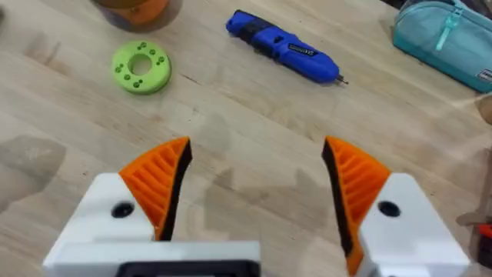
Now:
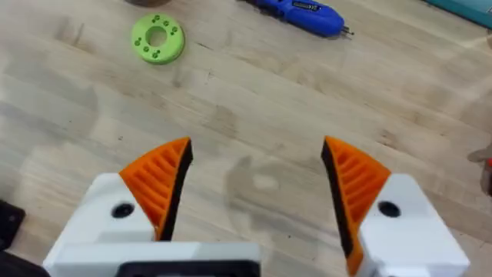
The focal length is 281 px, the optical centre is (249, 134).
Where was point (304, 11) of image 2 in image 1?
[300, 55]
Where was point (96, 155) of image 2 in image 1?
[54, 190]
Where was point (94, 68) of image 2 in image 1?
[65, 91]
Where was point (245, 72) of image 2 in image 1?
[233, 112]
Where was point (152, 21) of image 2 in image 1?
[137, 49]
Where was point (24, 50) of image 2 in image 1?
out of view
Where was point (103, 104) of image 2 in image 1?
[70, 132]
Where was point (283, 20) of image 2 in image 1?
[277, 61]
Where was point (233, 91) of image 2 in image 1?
[218, 130]
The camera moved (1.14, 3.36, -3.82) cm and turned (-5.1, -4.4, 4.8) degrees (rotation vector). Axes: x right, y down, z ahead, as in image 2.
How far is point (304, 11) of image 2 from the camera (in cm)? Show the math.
Match in image 1: (300, 55)
Lens distortion: small
Corrected for the turn = (300, 55) rotated by (5.1, 4.4, -4.8) degrees = (316, 21)
Parallax in x = 316 - 304 = 12 px
Pixels from centre = 316 - 249 = 67 px
Depth = (focal length * move right - pixels from centre * move ahead) / parallax = (281 * 1.14 - 67 * (-3.82)) / 12 = (320.34 - (-255.94)) / 12 = 576.28 / 12 = 48.0 cm
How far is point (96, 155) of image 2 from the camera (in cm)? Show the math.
Match in image 1: (54, 190)
Lens distortion: small
Corrected for the turn = (54, 190) rotated by (5.1, 4.4, -4.8) degrees = (91, 177)
Parallax in y = 177 - 155 = 22 px
Pixels from centre = 177 - 134 = 43 px
Depth = (focal length * move down - pixels from centre * move ahead) / parallax = (281 * 3.36 - 43 * (-3.82)) / 22 = (944.16 - (-164.26)) / 22 = 1108.42 / 22 = 50.4 cm
